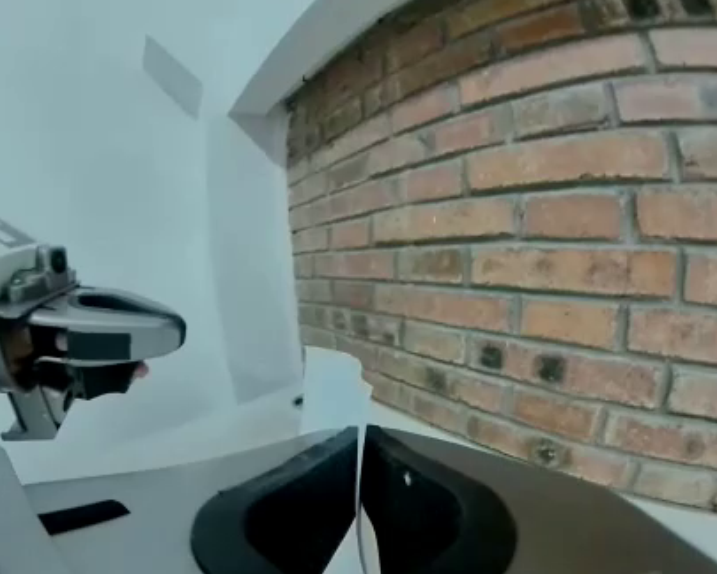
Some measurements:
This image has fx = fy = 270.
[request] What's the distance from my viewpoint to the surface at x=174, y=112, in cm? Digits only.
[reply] 58.9
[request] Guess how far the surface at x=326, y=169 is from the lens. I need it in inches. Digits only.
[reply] 21.0
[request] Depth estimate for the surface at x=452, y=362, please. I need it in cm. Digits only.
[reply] 36.8
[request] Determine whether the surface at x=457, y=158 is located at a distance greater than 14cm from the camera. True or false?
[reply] true
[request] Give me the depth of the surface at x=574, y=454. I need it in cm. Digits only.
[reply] 24.1
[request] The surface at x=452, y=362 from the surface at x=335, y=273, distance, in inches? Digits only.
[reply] 11.4
